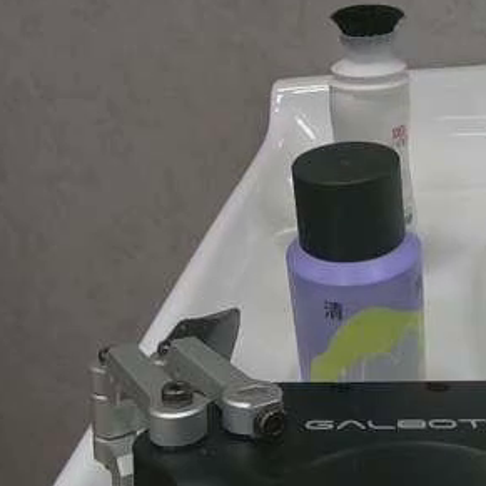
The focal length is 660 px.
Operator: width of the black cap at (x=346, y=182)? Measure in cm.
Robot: 3.2
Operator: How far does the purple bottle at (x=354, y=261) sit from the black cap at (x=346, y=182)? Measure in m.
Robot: 0.025
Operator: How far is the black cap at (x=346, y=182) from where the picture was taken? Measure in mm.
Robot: 189
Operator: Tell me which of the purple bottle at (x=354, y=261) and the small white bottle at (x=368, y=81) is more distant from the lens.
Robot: small white bottle
